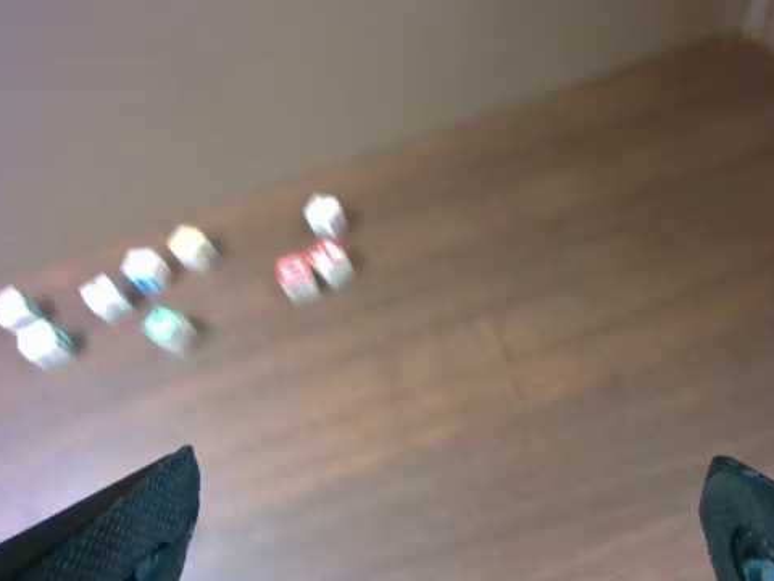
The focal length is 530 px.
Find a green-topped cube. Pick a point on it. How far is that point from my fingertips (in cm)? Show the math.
Where the fingertips would meet: at (448, 481), depth ≈ 9.5 cm
Green-topped cube: at (170, 330), depth ≈ 51.1 cm
Forward = object depth − fingertip depth = 51.1 − 9.5 = 41.6 cm
Right of the fingertips ≈ -27.4 cm
Down from the fingertips ≈ 0.5 cm
Straight-line distance = √(forward² + right² + down²) = √(41.6² + (-27.4)² + 0.5²) = 49.8 cm
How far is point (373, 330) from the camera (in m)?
0.509
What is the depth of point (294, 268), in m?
0.532
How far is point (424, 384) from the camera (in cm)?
46.7
